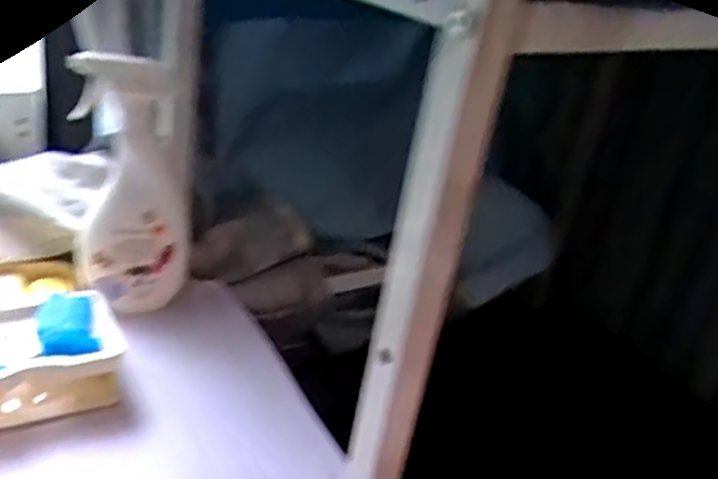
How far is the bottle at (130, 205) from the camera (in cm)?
67.2
